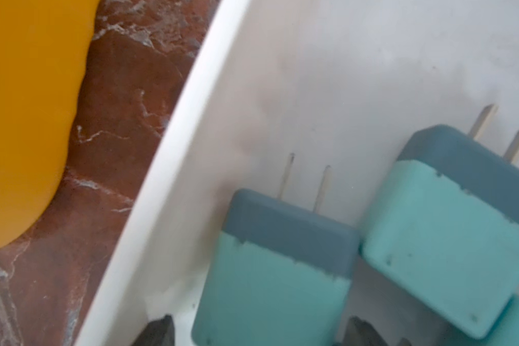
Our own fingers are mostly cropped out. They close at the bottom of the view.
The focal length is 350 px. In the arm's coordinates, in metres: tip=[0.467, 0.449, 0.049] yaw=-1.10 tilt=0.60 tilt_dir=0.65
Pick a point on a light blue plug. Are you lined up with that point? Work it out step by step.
Light blue plug: pixel (270, 281)
Going straight down, the gripper lands at: (260, 327)
Offset right in the picture: about 0.003 m
Offset up in the picture: about 0.013 m
Picture right, in the arm's axes = (cos(yaw), sin(yaw)) = (cos(-1.10), sin(-1.10)) = (0.454, -0.891)
Picture up, in the arm's axes = (-sin(yaw), cos(yaw)) = (0.891, 0.454)
Move = offset right * picture right + offset up * picture up = 0.003 * (0.454, -0.891) + 0.013 * (0.891, 0.454) = (0.013, 0.003) m
Goal = tip + move = (0.467, 0.449) + (0.013, 0.003) = (0.480, 0.452) m
Length of the move = sqrt(0.013^2 + 0.003^2) = 0.013 m
Lined up (within 0.02 m)? 0.013 < 0.02, so yes
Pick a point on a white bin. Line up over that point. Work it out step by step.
White bin: pixel (413, 15)
Going straight down, the gripper lands at: (260, 327)
Offset right in the picture: about 0.055 m
Offset up in the picture: about 0.098 m
Picture right, in the arm's axes = (cos(yaw), sin(yaw)) = (cos(-1.10), sin(-1.10)) = (0.454, -0.891)
Picture up, in the arm's axes = (-sin(yaw), cos(yaw)) = (0.891, 0.454)
Move = offset right * picture right + offset up * picture up = 0.055 * (0.454, -0.891) + 0.098 * (0.891, 0.454) = (0.112, -0.005) m
Goal = tip + move = (0.467, 0.449) + (0.112, -0.005) = (0.579, 0.444) m
Length of the move = sqrt(0.112^2 + (-0.005)^2) = 0.112 m
Lined up to begin with (within 0.02 m)? 0.112 >= 0.02, so no
